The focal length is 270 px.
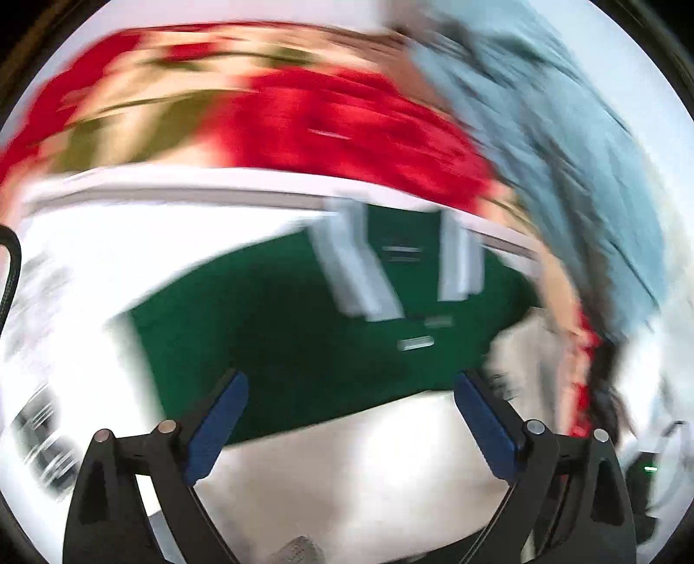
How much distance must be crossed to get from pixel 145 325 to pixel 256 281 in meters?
0.103

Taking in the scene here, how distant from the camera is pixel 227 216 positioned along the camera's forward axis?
0.231 m

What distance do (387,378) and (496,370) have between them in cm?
14.5

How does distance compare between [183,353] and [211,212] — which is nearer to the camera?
[183,353]

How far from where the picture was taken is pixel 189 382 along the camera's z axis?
165mm

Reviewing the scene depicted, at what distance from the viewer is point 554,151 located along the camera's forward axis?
33.2 centimetres

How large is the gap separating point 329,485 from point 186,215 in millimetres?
291

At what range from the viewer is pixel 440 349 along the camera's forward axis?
9.76 inches

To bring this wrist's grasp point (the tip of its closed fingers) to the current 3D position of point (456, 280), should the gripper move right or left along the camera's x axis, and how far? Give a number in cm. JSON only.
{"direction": "right", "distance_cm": 12.1}

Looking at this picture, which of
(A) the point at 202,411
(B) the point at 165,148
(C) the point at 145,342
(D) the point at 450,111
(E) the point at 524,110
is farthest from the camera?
(D) the point at 450,111

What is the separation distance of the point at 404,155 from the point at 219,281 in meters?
0.303

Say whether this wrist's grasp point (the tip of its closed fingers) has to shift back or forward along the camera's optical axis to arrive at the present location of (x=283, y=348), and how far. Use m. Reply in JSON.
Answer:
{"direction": "forward", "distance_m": 0.069}

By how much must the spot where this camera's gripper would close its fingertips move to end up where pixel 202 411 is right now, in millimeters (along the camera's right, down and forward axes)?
(-51, 6, -56)

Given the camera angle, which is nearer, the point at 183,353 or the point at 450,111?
the point at 183,353

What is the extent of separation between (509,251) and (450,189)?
0.144 m

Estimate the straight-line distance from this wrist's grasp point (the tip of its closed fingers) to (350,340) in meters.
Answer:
0.090

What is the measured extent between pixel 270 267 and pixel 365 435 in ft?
0.569

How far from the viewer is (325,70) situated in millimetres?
351

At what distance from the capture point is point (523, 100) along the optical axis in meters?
0.332

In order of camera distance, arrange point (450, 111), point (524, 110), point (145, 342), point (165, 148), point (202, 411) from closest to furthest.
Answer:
point (202, 411), point (145, 342), point (165, 148), point (524, 110), point (450, 111)

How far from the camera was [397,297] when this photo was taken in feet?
0.811

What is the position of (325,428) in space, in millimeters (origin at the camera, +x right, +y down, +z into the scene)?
(-22, 118, 209)

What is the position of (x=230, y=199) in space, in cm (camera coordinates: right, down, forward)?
(-12.1, -9.6, 23.7)

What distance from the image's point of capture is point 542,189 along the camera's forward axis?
0.397m

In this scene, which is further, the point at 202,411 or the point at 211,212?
the point at 211,212

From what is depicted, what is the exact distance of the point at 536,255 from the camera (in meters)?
0.408

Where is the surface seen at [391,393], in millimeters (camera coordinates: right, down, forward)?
(37, 89, 220)
